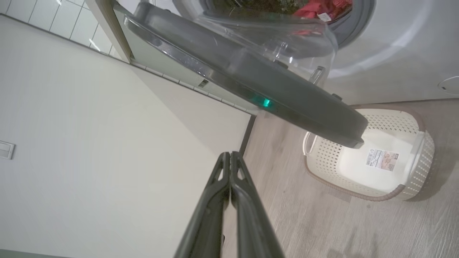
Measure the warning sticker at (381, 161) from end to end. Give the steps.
Physical size ≈ 5.9 cm
Edges: (380, 168), (384, 150)
Apparent size = sqrt((384 - 380)^2 + (168 - 150)^2) = 18 px
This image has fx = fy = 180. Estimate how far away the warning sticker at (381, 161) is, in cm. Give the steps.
Depth = focal length * physical size / apparent size = 180 * 5.9 / 18 = 59.0 cm
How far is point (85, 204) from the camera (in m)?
1.045
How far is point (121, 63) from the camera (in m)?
1.011
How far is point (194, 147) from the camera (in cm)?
125.2
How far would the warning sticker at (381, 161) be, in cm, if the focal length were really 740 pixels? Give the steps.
Depth = focal length * physical size / apparent size = 740 * 5.9 / 18 = 242.6 cm
